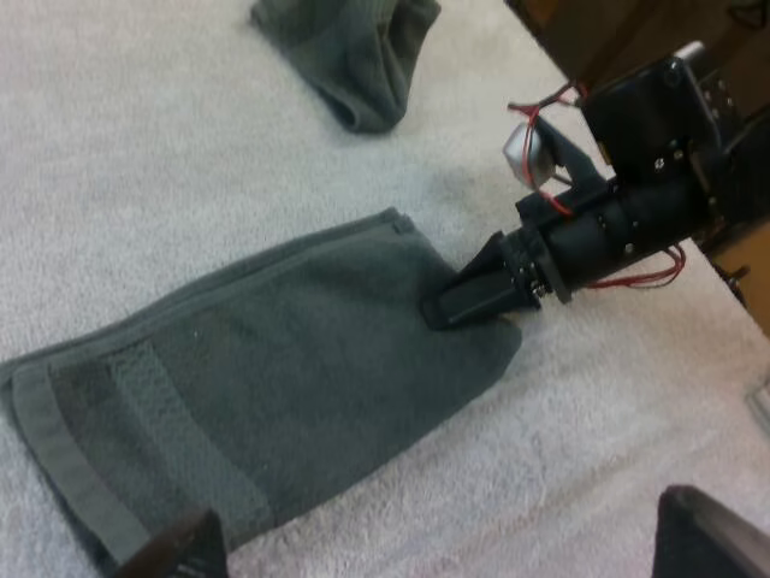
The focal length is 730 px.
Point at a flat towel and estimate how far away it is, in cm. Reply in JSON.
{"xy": [278, 375], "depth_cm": 37.1}
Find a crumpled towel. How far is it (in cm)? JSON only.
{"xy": [350, 54], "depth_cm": 50.5}
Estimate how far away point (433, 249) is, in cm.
46.5
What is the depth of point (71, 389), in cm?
32.6
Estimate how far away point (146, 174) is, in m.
0.404
